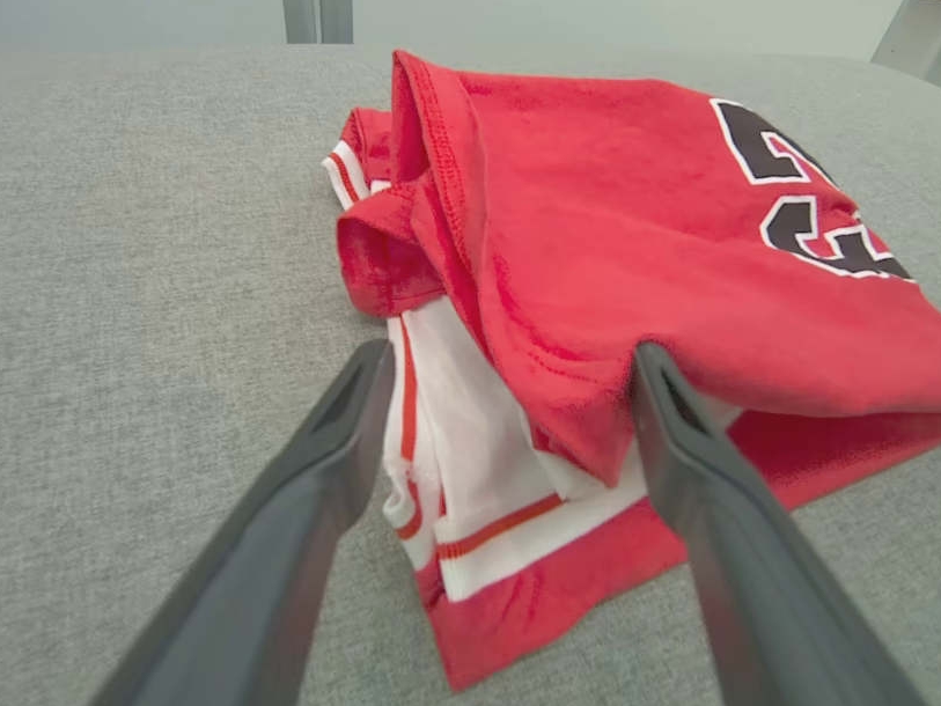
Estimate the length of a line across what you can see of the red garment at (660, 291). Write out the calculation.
Real size ≈ 20.2 cm
Edges: (393, 80), (883, 468)
Apparent size = √((883 - 393)² + (468 - 80)²) = 625 px
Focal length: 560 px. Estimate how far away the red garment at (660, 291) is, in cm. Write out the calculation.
Depth = focal length · real size / apparent size = 560 · 20.2 / 625 = 18.1 cm
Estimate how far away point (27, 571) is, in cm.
12.2
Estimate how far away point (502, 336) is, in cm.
12.5
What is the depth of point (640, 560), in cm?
14.5
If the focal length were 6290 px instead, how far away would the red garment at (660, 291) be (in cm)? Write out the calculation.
Depth = focal length · real size / apparent size = 6290 · 20.2 / 625 = 203.3 cm
